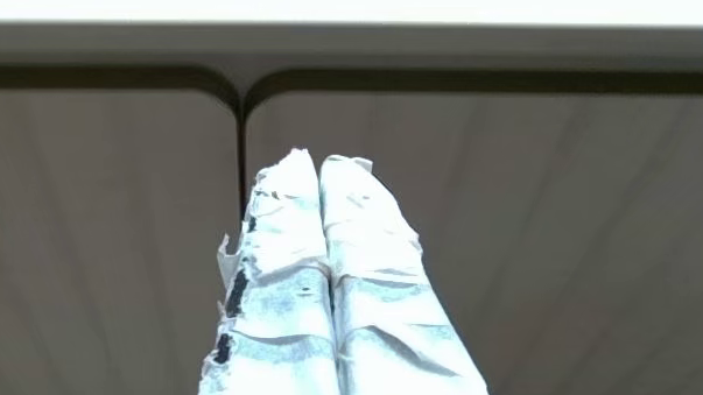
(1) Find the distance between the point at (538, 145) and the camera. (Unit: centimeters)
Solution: 36.1
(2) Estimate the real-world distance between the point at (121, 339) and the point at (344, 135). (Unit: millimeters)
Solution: 248
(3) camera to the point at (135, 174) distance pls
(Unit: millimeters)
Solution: 356
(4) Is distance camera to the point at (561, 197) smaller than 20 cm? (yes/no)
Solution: No
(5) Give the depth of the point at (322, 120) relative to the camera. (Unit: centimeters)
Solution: 33.4
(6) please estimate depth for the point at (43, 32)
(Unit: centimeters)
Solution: 28.6
